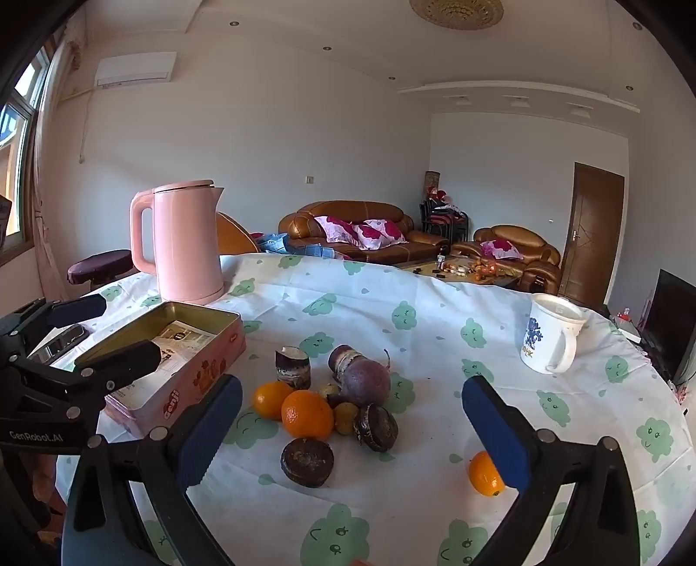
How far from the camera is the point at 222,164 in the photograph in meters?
2.133

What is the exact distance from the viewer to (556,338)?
0.922 feet

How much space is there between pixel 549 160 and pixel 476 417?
14.766 ft

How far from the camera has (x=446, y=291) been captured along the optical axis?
46.0 cm

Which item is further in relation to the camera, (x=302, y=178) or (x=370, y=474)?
(x=302, y=178)

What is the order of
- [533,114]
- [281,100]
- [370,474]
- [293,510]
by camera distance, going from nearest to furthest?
[293,510], [370,474], [281,100], [533,114]

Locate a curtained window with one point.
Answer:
(22, 144)

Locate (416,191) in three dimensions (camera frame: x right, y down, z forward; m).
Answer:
(1.105, -1.850, 4.201)

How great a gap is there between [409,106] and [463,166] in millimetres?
1356

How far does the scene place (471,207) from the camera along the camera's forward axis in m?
3.890

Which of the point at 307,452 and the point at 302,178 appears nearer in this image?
the point at 307,452

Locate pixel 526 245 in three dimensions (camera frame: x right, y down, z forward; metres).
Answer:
(2.388, -0.744, 3.022)

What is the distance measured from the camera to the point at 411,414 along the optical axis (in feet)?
0.809

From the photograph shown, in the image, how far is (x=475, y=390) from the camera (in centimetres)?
9.8

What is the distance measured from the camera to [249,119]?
6.946 ft

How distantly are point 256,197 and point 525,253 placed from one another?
3.352m

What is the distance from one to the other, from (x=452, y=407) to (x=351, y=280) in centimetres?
30.6

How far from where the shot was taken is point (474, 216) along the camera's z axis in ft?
12.736
